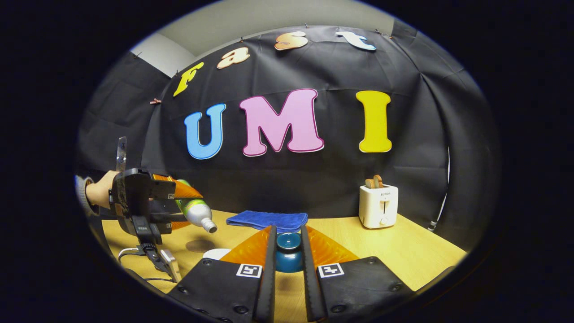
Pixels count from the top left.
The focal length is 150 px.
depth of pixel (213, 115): 61.8 cm
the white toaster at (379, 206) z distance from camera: 33.7 cm
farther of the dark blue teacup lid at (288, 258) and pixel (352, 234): Pixel (352, 234)
